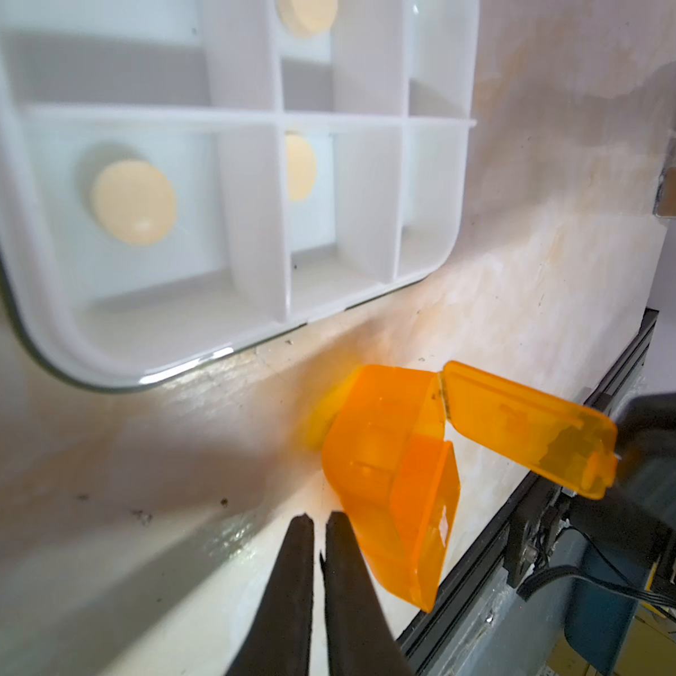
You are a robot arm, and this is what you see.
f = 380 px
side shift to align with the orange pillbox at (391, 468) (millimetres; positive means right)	+18
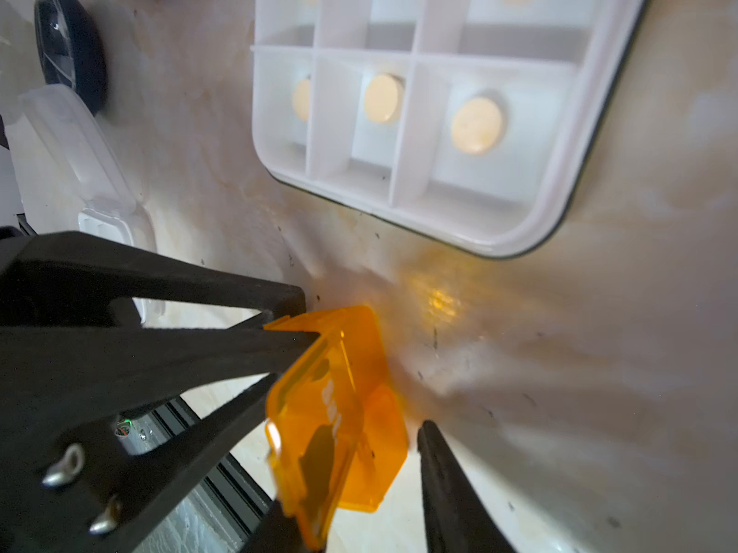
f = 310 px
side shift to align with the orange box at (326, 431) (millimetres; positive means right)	-13
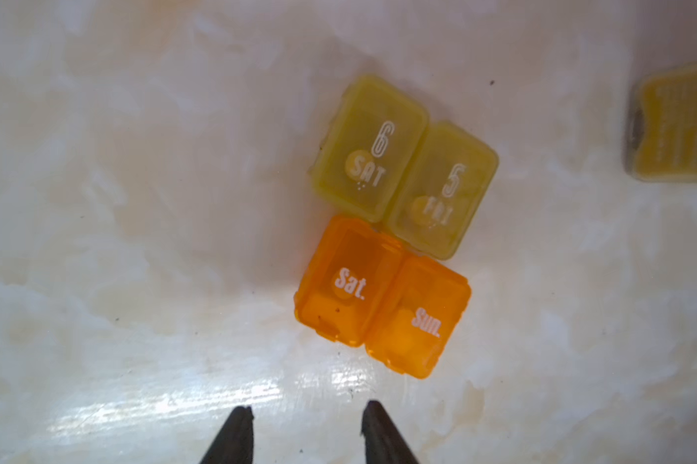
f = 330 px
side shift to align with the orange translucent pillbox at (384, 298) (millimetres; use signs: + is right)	+27
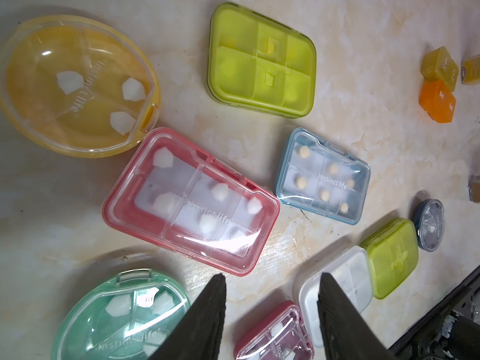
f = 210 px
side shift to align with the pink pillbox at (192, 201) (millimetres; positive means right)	-54
